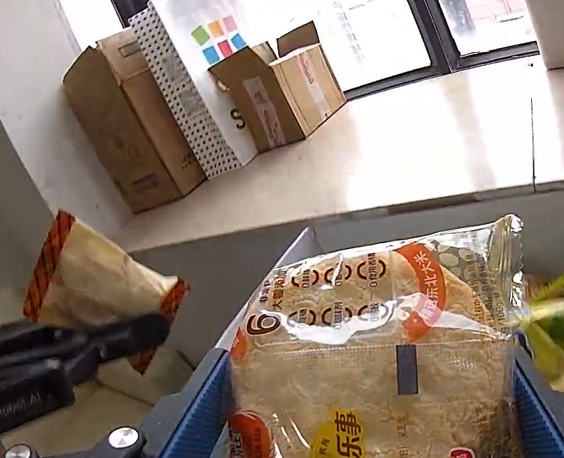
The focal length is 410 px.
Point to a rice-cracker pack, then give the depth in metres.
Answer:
(370, 371), 0.094 metres

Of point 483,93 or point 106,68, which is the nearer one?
point 483,93

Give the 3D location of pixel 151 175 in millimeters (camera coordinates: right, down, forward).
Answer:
(-292, -118, 866)

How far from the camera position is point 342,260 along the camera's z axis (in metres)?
0.122

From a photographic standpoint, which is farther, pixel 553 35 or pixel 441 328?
pixel 553 35

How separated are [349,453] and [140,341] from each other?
0.137 meters

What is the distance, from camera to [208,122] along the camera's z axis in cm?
81.3

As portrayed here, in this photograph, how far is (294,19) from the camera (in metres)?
0.907

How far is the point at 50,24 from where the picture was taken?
2.710ft

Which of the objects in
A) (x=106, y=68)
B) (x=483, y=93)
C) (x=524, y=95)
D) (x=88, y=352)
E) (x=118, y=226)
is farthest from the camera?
(x=118, y=226)

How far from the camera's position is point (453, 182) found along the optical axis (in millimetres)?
352

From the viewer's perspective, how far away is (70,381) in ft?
0.477

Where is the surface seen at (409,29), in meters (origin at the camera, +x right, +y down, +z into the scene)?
(0.262, -0.445, 0.788)

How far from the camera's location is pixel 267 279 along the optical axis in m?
0.128

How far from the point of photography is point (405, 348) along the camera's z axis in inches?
3.72

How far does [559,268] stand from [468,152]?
0.521 ft

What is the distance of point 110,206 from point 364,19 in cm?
75.0

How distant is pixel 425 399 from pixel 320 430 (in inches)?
1.06
